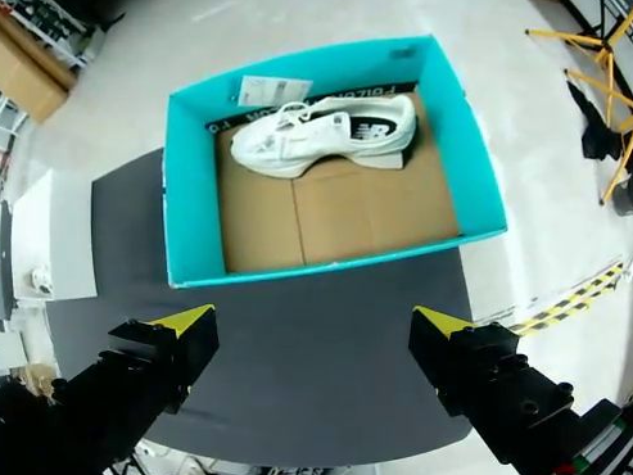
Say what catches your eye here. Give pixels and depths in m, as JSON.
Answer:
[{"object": "black worktop", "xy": [288, 348], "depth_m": 0.428}, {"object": "teal shoebox", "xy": [190, 195], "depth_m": 0.369}, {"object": "white sneaker", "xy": [320, 138], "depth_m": 0.343}]

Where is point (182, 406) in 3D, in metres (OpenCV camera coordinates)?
(-0.281, 0.369, 0.449)

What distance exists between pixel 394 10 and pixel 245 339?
75.49 inches

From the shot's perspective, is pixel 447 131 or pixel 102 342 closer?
pixel 447 131

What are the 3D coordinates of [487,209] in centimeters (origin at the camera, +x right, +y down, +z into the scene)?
(20.8, -3.0, 28.4)

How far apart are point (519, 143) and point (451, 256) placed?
1.207 metres

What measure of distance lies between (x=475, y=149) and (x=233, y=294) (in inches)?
16.97

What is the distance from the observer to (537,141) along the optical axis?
1057 millimetres

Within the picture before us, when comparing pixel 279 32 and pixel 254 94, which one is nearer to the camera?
pixel 254 94

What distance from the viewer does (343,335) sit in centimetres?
41.7

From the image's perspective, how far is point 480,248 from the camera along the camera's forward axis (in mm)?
1090

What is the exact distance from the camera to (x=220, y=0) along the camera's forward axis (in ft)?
4.875

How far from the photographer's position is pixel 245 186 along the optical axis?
453 millimetres

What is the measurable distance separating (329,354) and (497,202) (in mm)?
334

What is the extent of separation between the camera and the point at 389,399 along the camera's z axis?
0.395 meters

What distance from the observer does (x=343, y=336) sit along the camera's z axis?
0.416 meters

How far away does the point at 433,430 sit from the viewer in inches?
14.76
